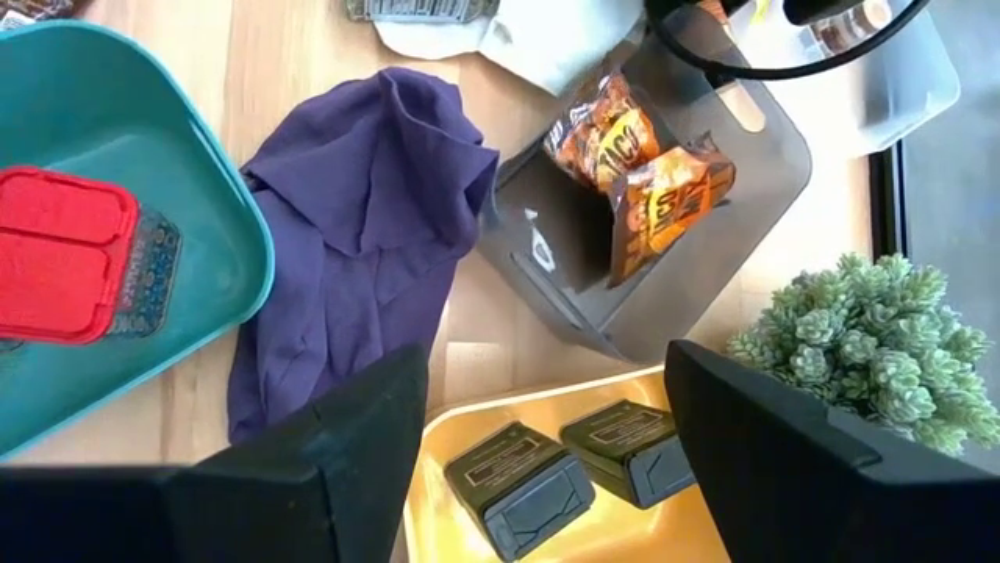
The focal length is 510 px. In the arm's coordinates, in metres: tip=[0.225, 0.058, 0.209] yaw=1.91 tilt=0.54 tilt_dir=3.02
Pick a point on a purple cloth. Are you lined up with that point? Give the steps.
Purple cloth: at (369, 171)
Where the gripper would land: (422, 350)
Error right in the picture ≈ -0.038 m
Error up in the picture ≈ 0.095 m
Picture right, in the arm's axes = (cos(yaw), sin(yaw)) = (cos(1.91), sin(1.91)) = (-0.333, 0.943)
Picture up, in the arm's axes = (-sin(yaw), cos(yaw)) = (-0.943, -0.333)
Move = error right · picture right + error up · picture up = -0.038 · (-0.333, 0.943) + 0.095 · (-0.943, -0.333) = (-0.077, -0.067) m
Target = tip + move = (0.225, 0.058) + (-0.077, -0.067) = (0.148, -0.009) m
Length of the move = √((-0.077)² + (-0.067)²) = 0.102 m
Lined up (within 0.02 m)? 0.102 ≥ 0.02, so no
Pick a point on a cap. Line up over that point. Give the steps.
Cap: at (67, 213)
Where the gripper would land: (422, 350)
Error right in the picture ≈ -0.153 m
Error up in the picture ≈ 0.055 m
Picture right, in the arm's axes = (cos(yaw), sin(yaw)) = (cos(1.91), sin(1.91)) = (-0.333, 0.943)
Picture up, in the arm's axes = (-sin(yaw), cos(yaw)) = (-0.943, -0.333)
Move = error right · picture right + error up · picture up = -0.153 · (-0.333, 0.943) + 0.055 · (-0.943, -0.333) = (-0.001, -0.163) m
Target = tip + move = (0.225, 0.058) + (-0.001, -0.163) = (0.224, -0.105) m
Length of the move = √((-0.001)² + (-0.163)²) = 0.163 m
Lined up before the move (within 0.02 m)? 0.163 ≥ 0.02, so no
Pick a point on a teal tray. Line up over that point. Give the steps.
Teal tray: at (102, 122)
Where the gripper would land: (422, 350)
Error right in the picture ≈ -0.174 m
Error up in the picture ≈ 0.119 m
Picture right, in the arm's axes = (cos(yaw), sin(yaw)) = (cos(1.91), sin(1.91)) = (-0.333, 0.943)
Picture up, in the arm's axes = (-sin(yaw), cos(yaw)) = (-0.943, -0.333)
Move = error right · picture right + error up · picture up = -0.174 · (-0.333, 0.943) + 0.119 · (-0.943, -0.333) = (-0.054, -0.204) m
Target = tip + move = (0.225, 0.058) + (-0.054, -0.204) = (0.171, -0.146) m
Length of the move = √((-0.054)² + (-0.204)²) = 0.211 m
Lined up before the move (within 0.02 m)? 0.211 ≥ 0.02, so no
